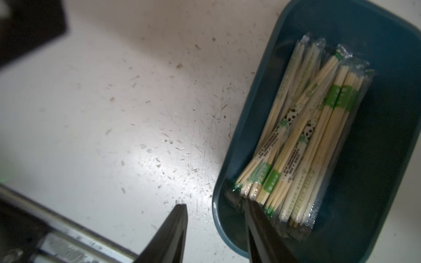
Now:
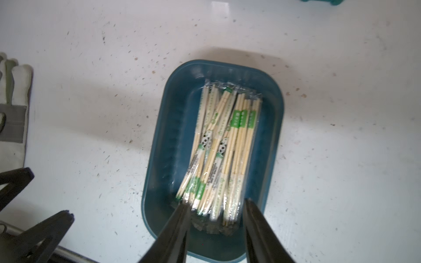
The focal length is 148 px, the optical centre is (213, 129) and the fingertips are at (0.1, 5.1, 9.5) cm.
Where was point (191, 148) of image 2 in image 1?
[265, 122]
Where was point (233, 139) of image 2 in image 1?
[325, 121]
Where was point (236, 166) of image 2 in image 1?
[322, 155]
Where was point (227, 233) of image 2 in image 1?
[298, 237]
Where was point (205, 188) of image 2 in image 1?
[280, 180]
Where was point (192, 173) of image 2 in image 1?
[265, 157]
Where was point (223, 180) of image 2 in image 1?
[305, 171]
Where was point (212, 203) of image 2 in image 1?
[285, 199]
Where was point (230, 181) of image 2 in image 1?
[310, 173]
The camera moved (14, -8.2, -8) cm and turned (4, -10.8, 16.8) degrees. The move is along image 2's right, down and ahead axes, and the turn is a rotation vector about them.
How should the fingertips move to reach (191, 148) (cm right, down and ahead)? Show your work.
In image 1: (265, 122)
Lens distortion: small
With the camera's turn undone = (265, 122) rotated by (-4, 10.8, -16.8) degrees = (295, 112)
Parallax in x = 295 − 191 = 104 px
Pixels from centre = 295 − 213 = 82 px
Depth = (focal length × move right − pixels from centre × move ahead) ÷ parallax = (148 × 14 − 82 × (-8)) ÷ 104 = (2072 − (-656)) ÷ 104 = 2728 ÷ 104 = 26.2 cm
Right of the camera ≈ -3.9 cm
Down from the camera ≈ 3.1 cm
Offset = (right, down, depth) − fingertips = (-3.9, 3.1, 26.2) − (0.1, 5.1, 9.5) = (-4.0, -2.0, 16.7) cm
Between the fingers? no
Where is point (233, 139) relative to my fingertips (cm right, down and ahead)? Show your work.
In image 1: (325, 121)
Lens distortion: small
With the camera's turn undone = (325, 121) rotated by (-4, 10.8, -16.8) degrees = (368, 89)
Parallax in x = 368 − 233 = 135 px
Pixels from centre = 368 − 213 = 155 px
Depth = (focal length × move right − pixels from centre × move ahead) ÷ parallax = (148 × 14 − 155 × (-8)) ÷ 135 = (2072 − (-1240)) ÷ 135 = 3312 ÷ 135 = 24.5 cm
Right of the camera ≈ 3.4 cm
Down from the camera ≈ 1.5 cm
Offset = (right, down, depth) − fingertips = (3.4, 1.5, 24.5) − (0.1, 5.1, 9.5) = (3.3, -3.6, 15.0) cm
Between the fingers? no
